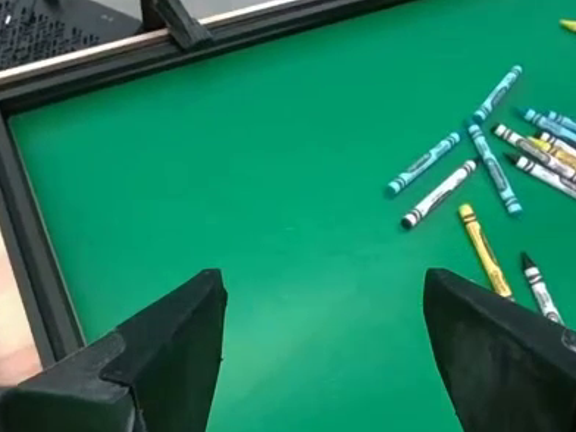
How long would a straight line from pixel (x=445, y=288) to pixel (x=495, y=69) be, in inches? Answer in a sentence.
The actual distance between pixel (x=445, y=288) and pixel (x=495, y=69) is close to 13.3 inches.
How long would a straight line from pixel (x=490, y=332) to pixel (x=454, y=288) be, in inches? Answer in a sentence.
The actual distance between pixel (x=490, y=332) and pixel (x=454, y=288) is close to 0.6 inches.
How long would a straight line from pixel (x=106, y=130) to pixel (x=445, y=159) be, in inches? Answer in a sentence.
The actual distance between pixel (x=106, y=130) and pixel (x=445, y=159) is close to 8.9 inches.
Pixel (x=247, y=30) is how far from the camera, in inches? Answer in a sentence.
From the viewpoint of this photo, pixel (x=247, y=30) is 13.3 inches away.
